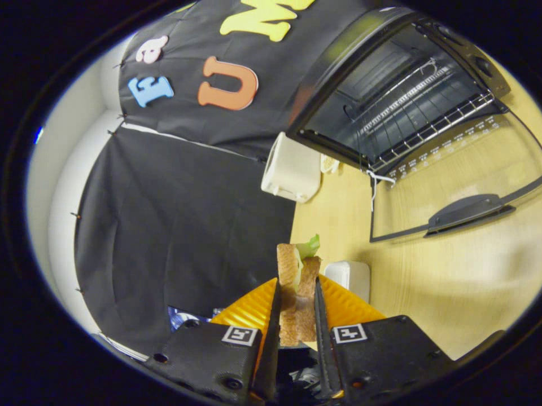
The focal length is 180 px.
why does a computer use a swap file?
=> It gives the system extra space on disk to move memory pages to when RAM runs low.
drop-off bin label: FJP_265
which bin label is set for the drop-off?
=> The drop-off bin label is FJP_265.
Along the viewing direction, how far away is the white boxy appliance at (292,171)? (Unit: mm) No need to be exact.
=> 489 mm
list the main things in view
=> toaster oven, sandwich, white boxy items, colored letters, black cloth, wooden table, gripper
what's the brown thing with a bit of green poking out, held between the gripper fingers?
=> a sandwich
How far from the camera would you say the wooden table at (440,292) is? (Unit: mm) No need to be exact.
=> 111 mm
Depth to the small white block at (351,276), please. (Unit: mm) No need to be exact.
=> 201 mm
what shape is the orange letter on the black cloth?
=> U-shaped
